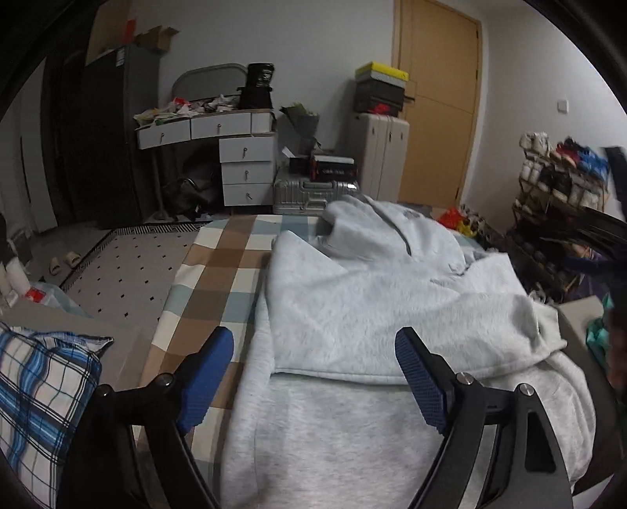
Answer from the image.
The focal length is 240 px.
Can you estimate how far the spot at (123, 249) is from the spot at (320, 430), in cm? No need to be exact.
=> Around 150 cm.
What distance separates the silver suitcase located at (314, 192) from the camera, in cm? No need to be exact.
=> Around 123 cm.
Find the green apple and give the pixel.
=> I'd need a view that shows the green apple, and this one doesn't.
